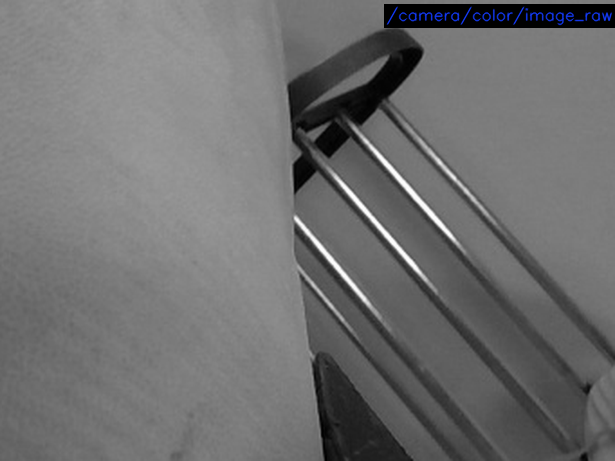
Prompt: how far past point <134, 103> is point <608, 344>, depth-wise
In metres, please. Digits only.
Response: 0.34

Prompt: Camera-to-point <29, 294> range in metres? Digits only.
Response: 0.06

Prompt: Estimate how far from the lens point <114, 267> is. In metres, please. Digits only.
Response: 0.06

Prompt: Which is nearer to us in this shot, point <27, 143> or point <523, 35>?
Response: point <27, 143>

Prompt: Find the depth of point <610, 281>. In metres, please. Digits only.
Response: 0.43

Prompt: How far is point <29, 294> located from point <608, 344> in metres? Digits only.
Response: 0.40

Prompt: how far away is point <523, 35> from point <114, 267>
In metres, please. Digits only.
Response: 0.39

